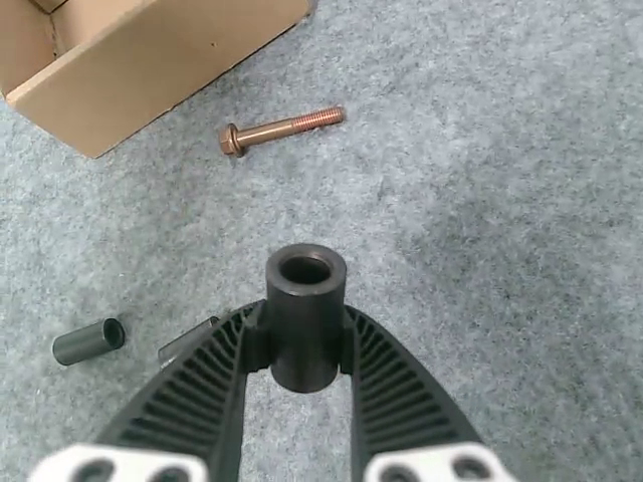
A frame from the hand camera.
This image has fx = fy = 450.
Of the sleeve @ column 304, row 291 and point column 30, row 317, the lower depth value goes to the sleeve @ column 304, row 291.
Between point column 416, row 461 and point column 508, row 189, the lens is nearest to point column 416, row 461.
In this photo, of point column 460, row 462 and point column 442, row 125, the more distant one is point column 442, row 125.
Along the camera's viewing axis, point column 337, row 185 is 26 cm out.
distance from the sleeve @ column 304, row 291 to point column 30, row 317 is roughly 26 cm
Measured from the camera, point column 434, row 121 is 25 cm away.
